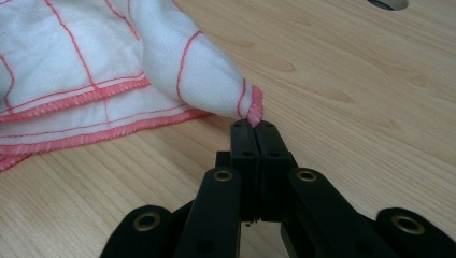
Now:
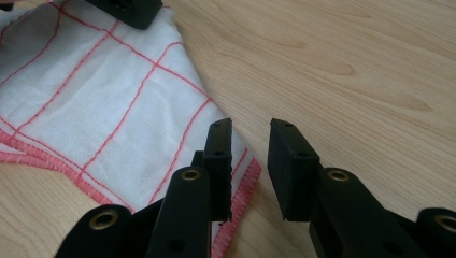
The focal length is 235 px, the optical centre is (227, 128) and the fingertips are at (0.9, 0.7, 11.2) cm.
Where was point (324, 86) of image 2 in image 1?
[268, 80]
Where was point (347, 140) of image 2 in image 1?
[285, 125]
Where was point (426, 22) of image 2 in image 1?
[352, 31]
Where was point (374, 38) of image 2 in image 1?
[312, 42]
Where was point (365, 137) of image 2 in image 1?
[300, 122]
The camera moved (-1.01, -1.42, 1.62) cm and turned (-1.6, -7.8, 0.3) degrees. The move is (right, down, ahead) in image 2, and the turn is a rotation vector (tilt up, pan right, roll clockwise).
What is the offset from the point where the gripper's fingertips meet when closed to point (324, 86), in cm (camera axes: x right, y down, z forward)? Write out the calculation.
Match in image 1: (268, 80)
Lens distortion: small
With the camera's turn undone = (268, 80) rotated by (1.6, 7.8, -0.3) degrees = (302, 71)
Parallax in x = 302 - 324 = -22 px
Pixels from centre = 302 - 227 = 75 px
Depth = (focal length * move right - pixels from centre * move ahead) / parallax = (235 * (-1.01) - 75 * 1.62) / (-22) = (-237.35 - 121.5) / (-22) = -358.85 / (-22) = 16.3 cm
Right of the camera = (x - centre x) * depth / focal length = (324 - 227) * 16.3 / 235 = 6.7 cm
Down from the camera = (y - centre y) * depth / focal length = (86 - 128) * 16.3 / 235 = -2.9 cm
From the fingertips = (right, down, depth) - fingertips = (6.7, -2.9, 16.3) - (0.9, 0.7, 11.2) = (5.8, -3.6, 5.1) cm
Is that point where the fingertips would close? no
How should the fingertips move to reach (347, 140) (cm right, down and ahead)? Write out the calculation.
Match in image 1: (285, 125)
Lens distortion: small
With the camera's turn undone = (285, 125) rotated by (1.6, 7.8, -0.3) degrees = (320, 118)
Parallax in x = 320 - 347 = -27 px
Pixels from centre = 320 - 227 = 93 px
Depth = (focal length * move right - pixels from centre * move ahead) / parallax = (235 * (-1.01) - 93 * 1.62) / (-27) = (-237.35 - 150.66) / (-27) = -388.01 / (-27) = 14.4 cm
Right of the camera = (x - centre x) * depth / focal length = (347 - 227) * 14.4 / 235 = 7.4 cm
Down from the camera = (y - centre y) * depth / focal length = (140 - 128) * 14.4 / 235 = 0.7 cm
From the fingertips = (right, down, depth) - fingertips = (7.4, 0.7, 14.4) - (0.9, 0.7, 11.2) = (6.5, 0.0, 3.2) cm
Is that point where the fingertips would close? no
